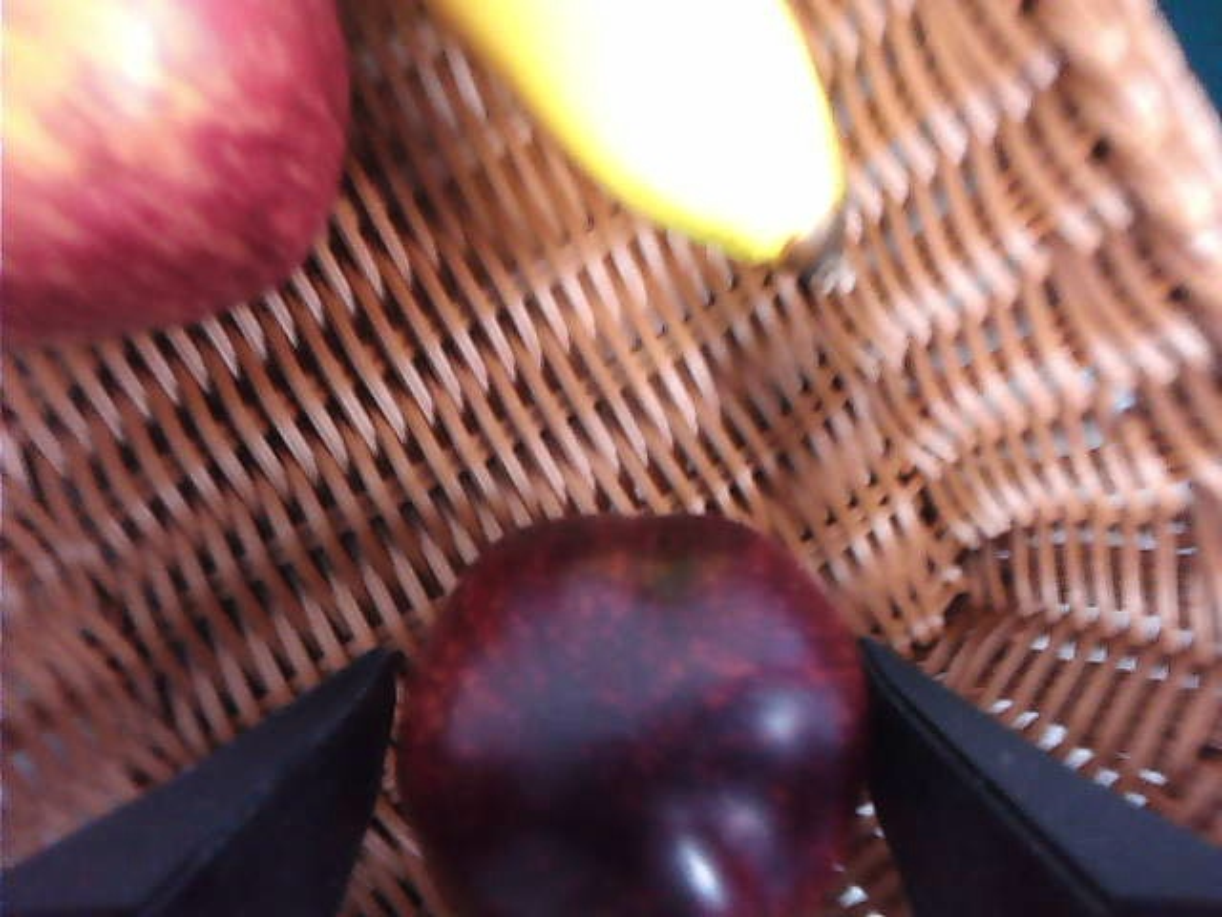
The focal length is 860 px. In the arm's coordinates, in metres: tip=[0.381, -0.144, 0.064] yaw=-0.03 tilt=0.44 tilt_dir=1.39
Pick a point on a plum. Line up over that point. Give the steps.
Plum: pixel (631, 726)
Where the gripper would land: (632, 668)
Gap right in the picture ≈ -0.003 m
Gap up in the picture ≈ -0.001 m
Picture right, in the arm's axes = (cos(yaw), sin(yaw)) = (cos(-0.03), sin(-0.03)) = (1.000, -0.030)
Picture up, in the arm's axes = (-sin(yaw), cos(yaw)) = (0.030, 1.000)
Move = gap right × picture right + gap up × picture up = -0.003 × (1.000, -0.030) + (-0.001) × (0.030, 1.000) = (-0.003, -0.001) m
New position = tip + move = (0.381, -0.144) + (-0.003, -0.001) = (0.378, -0.145) m
Length of the move = √((-0.003)² + (-0.001)²) = 0.003 m
Lined up before the move (within 0.02 m)? 0.003 < 0.02, so yes
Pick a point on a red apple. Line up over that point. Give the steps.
Red apple: pixel (155, 155)
Where the gripper would land: (632, 668)
Gap right in the picture ≈ -0.051 m
Gap up in the picture ≈ 0.058 m
Picture right, in the arm's axes = (cos(yaw), sin(yaw)) = (cos(-0.03), sin(-0.03)) = (1.000, -0.030)
Picture up, in the arm's axes = (-sin(yaw), cos(yaw)) = (0.030, 1.000)
Move = gap right × picture right + gap up × picture up = -0.051 × (1.000, -0.030) + 0.058 × (0.030, 1.000) = (-0.049, 0.060) m
New position = tip + move = (0.381, -0.144) + (-0.049, 0.060) = (0.332, -0.084) m
Length of the move = √((-0.049)² + 0.060²) = 0.077 m
Lined up before the move (within 0.02 m)? 0.077 ≥ 0.02, so no
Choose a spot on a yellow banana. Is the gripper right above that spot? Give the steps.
Yellow banana: pixel (669, 106)
Where the gripper would land: (632, 668)
Gap right in the picture ≈ 0.004 m
Gap up in the picture ≈ 0.074 m
Picture right, in the arm's axes = (cos(yaw), sin(yaw)) = (cos(-0.03), sin(-0.03)) = (1.000, -0.030)
Picture up, in the arm's axes = (-sin(yaw), cos(yaw)) = (0.030, 1.000)
Move = gap right × picture right + gap up × picture up = 0.004 × (1.000, -0.030) + 0.074 × (0.030, 1.000) = (0.006, 0.074) m
New position = tip + move = (0.381, -0.144) + (0.006, 0.074) = (0.387, -0.070) m
Length of the move = √(0.006² + 0.074²) = 0.074 m
Lined up (within 0.02 m)? 0.074 ≥ 0.02, so no
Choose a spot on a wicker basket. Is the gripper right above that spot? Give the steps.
Wicker basket: pixel (575, 402)
Where the gripper would land: (632, 668)
Gap right in the picture ≈ -0.008 m
Gap up in the picture ≈ 0.042 m
Picture right, in the arm's axes = (cos(yaw), sin(yaw)) = (cos(-0.03), sin(-0.03)) = (1.000, -0.030)
Picture up, in the arm's axes = (-sin(yaw), cos(yaw)) = (0.030, 1.000)
Move = gap right × picture right + gap up × picture up = -0.008 × (1.000, -0.030) + 0.042 × (0.030, 1.000) = (-0.007, 0.042) m
New position = tip + move = (0.381, -0.144) + (-0.007, 0.042) = (0.374, -0.102) m
Length of the move = √((-0.007)² + 0.042²) = 0.043 m
Lined up (within 0.02 m)? 0.043 ≥ 0.02, so no
